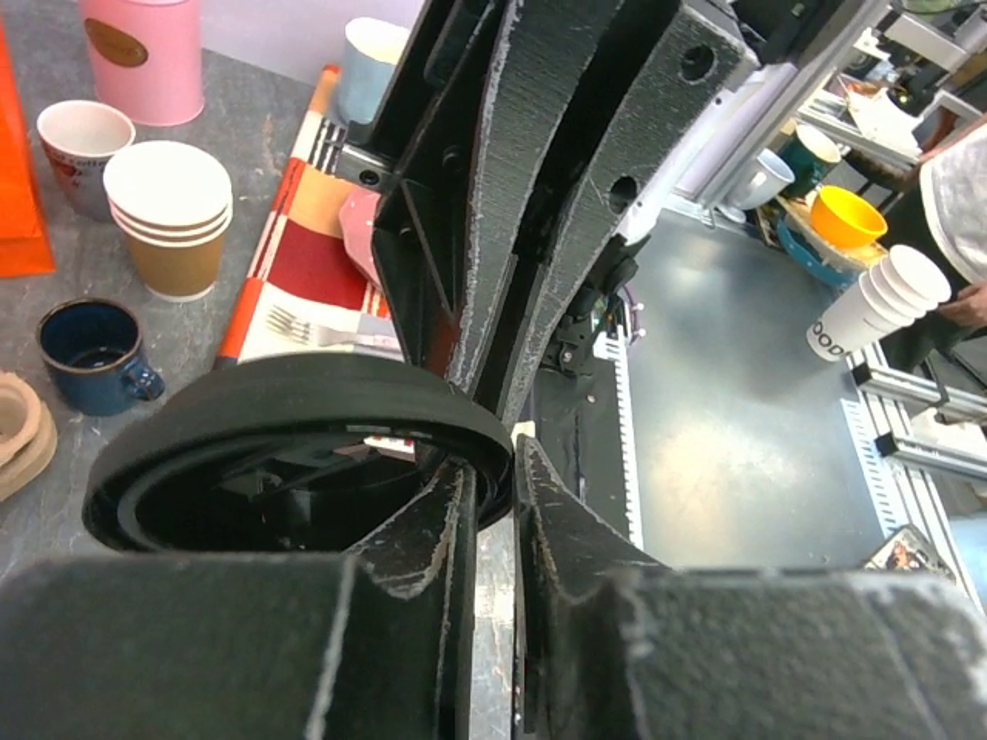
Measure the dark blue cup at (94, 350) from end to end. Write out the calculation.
Physical size ~ 9.0 cm
Edges: (73, 301), (120, 411)
Size in the image = sqrt((120 - 73)**2 + (411 - 301)**2) = 120 px
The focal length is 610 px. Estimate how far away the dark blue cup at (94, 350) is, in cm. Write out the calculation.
Depth = focal length * physical size / size in the image = 610 * 9.0 / 120 = 45.8 cm
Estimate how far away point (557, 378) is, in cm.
65.9
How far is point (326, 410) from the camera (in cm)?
9.8
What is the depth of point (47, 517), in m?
0.426
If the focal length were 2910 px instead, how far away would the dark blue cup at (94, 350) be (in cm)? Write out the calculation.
Depth = focal length * physical size / size in the image = 2910 * 9.0 / 120 = 218.2 cm
